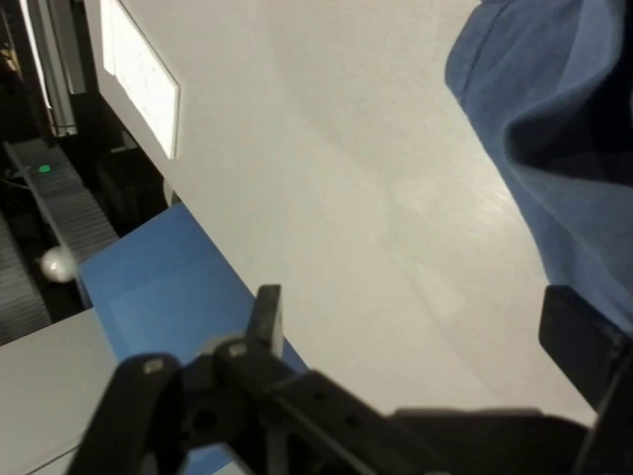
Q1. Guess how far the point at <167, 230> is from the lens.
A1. 94.1 centimetres

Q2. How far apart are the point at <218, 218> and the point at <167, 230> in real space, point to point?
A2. 34.4 centimetres

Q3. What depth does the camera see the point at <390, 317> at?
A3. 40.9 centimetres

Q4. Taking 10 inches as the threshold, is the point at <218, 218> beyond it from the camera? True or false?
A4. true

